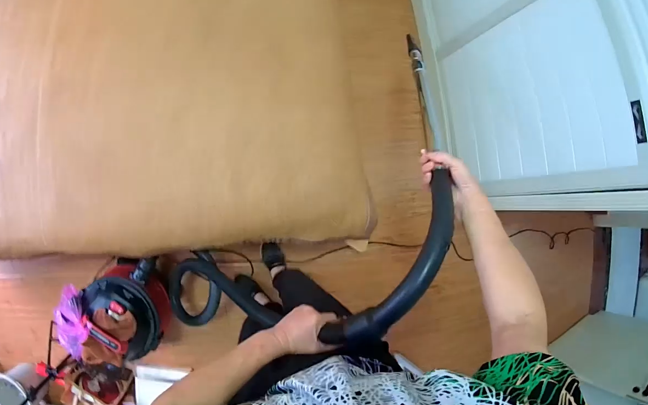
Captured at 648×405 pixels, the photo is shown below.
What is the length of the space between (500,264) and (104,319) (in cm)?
97.2

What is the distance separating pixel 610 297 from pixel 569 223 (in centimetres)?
129.9

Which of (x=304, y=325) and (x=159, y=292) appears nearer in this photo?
(x=304, y=325)

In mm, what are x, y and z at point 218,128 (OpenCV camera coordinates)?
(-265, -187, 802)

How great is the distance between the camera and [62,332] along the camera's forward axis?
733mm

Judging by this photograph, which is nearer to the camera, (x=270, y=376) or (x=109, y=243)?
(x=270, y=376)

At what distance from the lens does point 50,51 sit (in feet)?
2.221

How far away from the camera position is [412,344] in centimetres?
193.7

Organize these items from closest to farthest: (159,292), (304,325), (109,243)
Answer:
1. (304,325)
2. (109,243)
3. (159,292)

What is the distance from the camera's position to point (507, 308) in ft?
1.290

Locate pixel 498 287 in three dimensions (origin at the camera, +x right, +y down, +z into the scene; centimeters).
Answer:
(24.6, 11.9, 41.9)

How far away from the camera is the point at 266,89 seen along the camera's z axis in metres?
0.841

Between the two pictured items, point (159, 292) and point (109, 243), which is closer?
point (109, 243)

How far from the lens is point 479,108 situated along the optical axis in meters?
1.292

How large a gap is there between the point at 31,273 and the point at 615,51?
2.376 m

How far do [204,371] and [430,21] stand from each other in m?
1.765

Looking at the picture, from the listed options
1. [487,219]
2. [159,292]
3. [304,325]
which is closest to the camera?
[487,219]

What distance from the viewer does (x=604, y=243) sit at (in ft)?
6.736

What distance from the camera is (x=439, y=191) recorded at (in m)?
0.519

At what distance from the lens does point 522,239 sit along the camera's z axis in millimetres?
1955

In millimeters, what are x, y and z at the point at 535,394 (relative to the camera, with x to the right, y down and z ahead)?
(187, 168, 215)

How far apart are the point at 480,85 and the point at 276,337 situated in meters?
1.273

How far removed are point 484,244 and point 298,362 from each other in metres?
0.354
